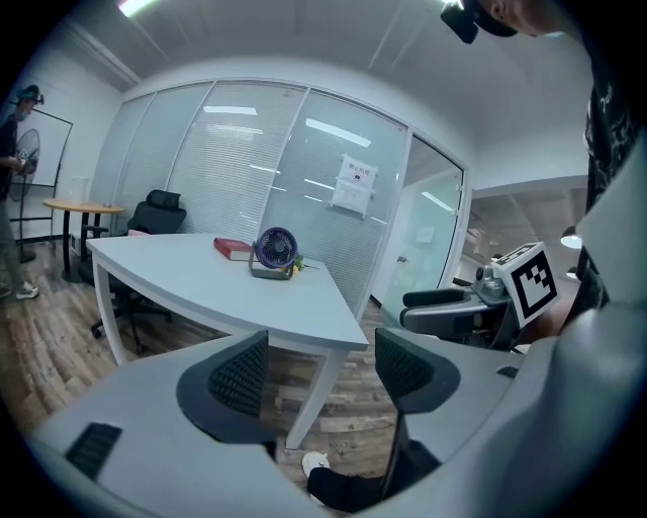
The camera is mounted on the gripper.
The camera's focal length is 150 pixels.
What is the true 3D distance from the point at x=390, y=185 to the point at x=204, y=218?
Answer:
approx. 5.8 feet
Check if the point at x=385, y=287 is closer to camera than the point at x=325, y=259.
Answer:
no
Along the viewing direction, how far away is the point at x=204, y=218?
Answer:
approx. 3.7 feet
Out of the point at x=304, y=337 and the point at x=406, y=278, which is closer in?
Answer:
the point at x=304, y=337
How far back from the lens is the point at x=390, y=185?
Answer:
approx. 4.4 feet
